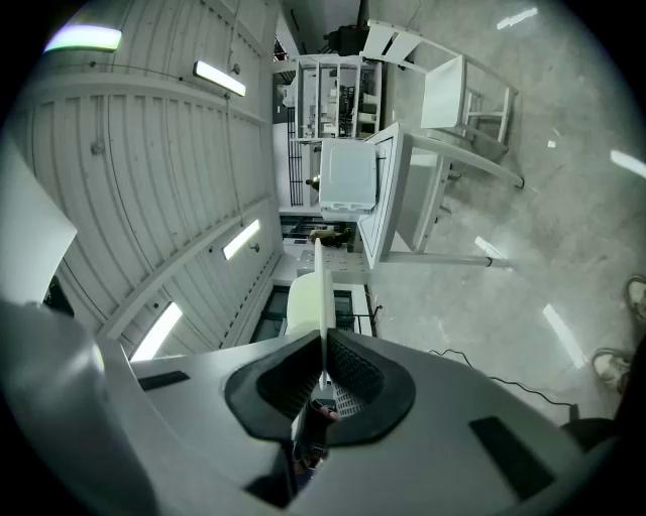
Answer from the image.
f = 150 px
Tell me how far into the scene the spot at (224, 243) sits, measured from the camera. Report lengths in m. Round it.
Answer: 2.3 meters
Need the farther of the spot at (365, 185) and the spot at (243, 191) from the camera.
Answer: The spot at (243, 191)
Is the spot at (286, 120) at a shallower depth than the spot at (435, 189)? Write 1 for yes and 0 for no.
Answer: 0
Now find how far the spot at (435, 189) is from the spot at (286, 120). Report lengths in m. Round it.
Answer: 7.0 meters
